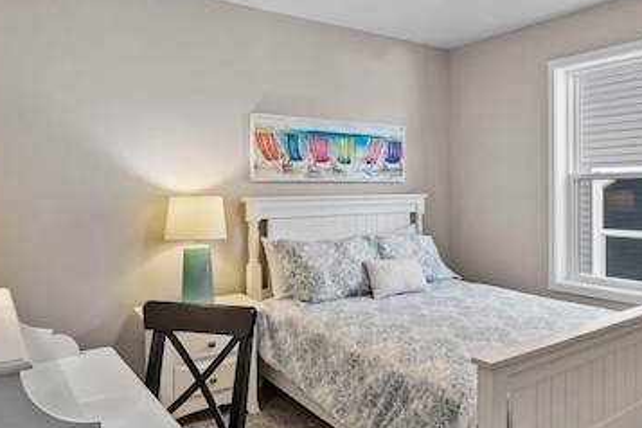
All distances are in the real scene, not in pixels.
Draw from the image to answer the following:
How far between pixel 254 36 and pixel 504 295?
2346mm

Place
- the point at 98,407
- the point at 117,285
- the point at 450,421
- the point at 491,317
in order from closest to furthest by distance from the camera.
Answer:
the point at 98,407, the point at 450,421, the point at 491,317, the point at 117,285

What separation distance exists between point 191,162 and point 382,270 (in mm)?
1358

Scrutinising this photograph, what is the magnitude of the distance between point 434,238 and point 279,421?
204 centimetres

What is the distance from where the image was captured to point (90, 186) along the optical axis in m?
3.23

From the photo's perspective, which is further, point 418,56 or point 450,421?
point 418,56

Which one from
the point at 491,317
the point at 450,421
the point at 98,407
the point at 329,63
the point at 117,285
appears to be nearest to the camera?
the point at 98,407

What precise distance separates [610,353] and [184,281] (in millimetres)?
2262

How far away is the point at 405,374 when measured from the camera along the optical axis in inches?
85.1

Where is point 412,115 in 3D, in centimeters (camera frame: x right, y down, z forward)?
(76, -80, 431)

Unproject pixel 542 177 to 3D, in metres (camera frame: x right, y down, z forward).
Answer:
(1.60, -0.27, 3.68)

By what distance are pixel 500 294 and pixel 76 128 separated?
264 centimetres

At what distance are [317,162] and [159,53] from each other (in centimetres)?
121

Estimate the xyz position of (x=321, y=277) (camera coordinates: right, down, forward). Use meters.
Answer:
(0.02, 0.38, 3.28)

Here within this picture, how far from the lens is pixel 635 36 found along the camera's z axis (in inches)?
119

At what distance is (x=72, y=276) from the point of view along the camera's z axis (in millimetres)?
3201

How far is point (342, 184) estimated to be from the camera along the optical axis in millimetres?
4011

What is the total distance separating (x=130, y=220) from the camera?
3.34 metres

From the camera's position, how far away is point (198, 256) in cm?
321

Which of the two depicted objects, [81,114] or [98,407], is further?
[81,114]

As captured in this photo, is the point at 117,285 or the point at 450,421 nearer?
the point at 450,421

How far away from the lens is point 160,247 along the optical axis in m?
3.43

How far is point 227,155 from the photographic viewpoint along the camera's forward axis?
361 centimetres
